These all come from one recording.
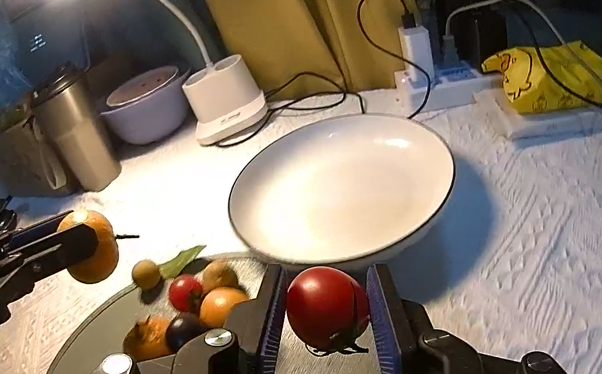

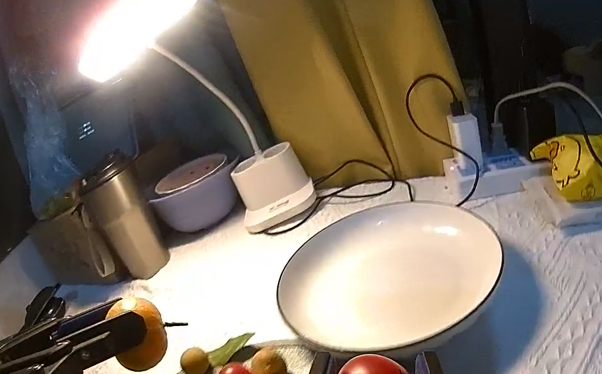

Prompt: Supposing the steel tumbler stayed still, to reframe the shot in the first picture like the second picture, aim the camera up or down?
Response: up

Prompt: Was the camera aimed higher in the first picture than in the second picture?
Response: no

